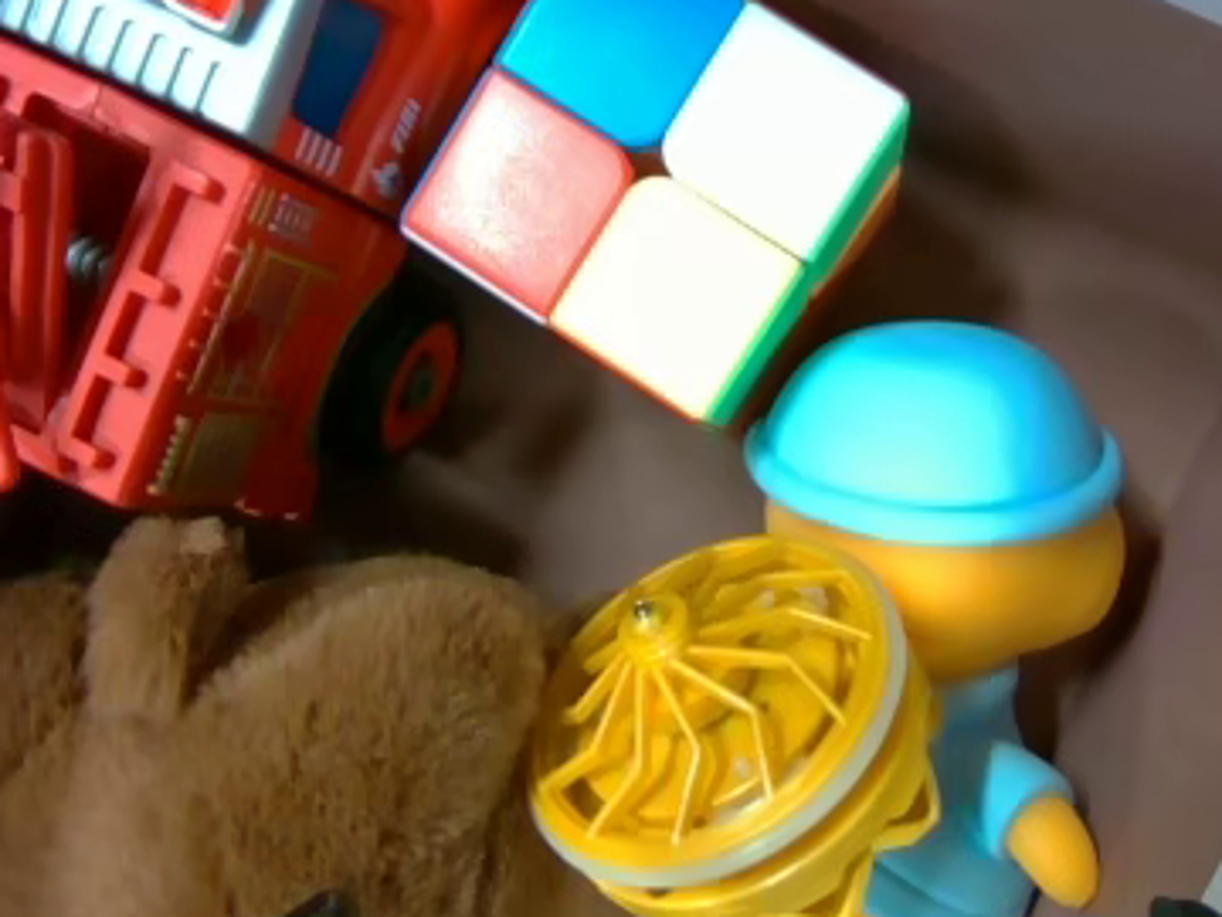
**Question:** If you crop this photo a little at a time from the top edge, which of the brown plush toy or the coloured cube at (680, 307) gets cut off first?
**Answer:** The coloured cube

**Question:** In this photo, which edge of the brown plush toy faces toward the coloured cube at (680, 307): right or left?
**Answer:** Right

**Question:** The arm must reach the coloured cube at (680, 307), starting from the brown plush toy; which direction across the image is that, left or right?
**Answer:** Right

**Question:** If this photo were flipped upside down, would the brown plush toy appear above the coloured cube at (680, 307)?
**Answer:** Yes

